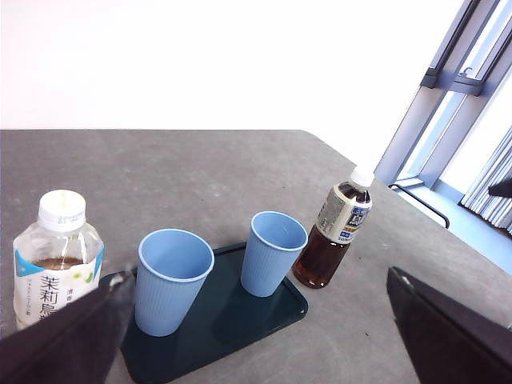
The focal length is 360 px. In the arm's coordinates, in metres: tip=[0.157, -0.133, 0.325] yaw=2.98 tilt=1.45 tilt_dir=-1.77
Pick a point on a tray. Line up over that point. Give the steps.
Tray: pixel (226, 319)
Going straight down, the gripper lands: below the image
Gap right in the image ≈ 0.037 m
Gap up in the image ≈ 0.261 m
Image right, in the arm's axes = (cos(yaw), sin(yaw)) = (cos(2.98), sin(2.98)) = (-0.987, 0.161)
Image up, in the arm's axes = (-sin(yaw), cos(yaw)) = (-0.161, -0.987)
Move = gap right · image right + gap up · image up = 0.037 · (-0.987, 0.161) + 0.261 · (-0.161, -0.987) = (-0.079, -0.252) m
Goal = tip + move = (0.157, -0.133) + (-0.079, -0.252) = (0.078, -0.385) m
Distance to move = √((-0.079)² + (-0.252)²) = 0.264 m
Lined up before the move (within 0.02 m)? 0.264 ≥ 0.02, so no
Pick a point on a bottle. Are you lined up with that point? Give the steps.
Bottle: pixel (347, 204)
Going straight down, the gripper lands: below the image
Gap right in the image ≈ 0.166 m
Gap up in the image ≈ 0.358 m
Image right, in the arm's axes = (cos(yaw), sin(yaw)) = (cos(2.98), sin(2.98)) = (-0.987, 0.161)
Image up, in the arm's axes = (-sin(yaw), cos(yaw)) = (-0.161, -0.987)
Move = gap right · image right + gap up · image up = 0.166 · (-0.987, 0.161) + 0.358 · (-0.161, -0.987) = (-0.221, -0.327) m
Goal = tip + move = (0.157, -0.133) + (-0.221, -0.327) = (-0.064, -0.460) m
Distance to move = √((-0.221)² + (-0.327)²) = 0.395 m
Lined up (within 0.02 m)? 0.395 ≥ 0.02, so no
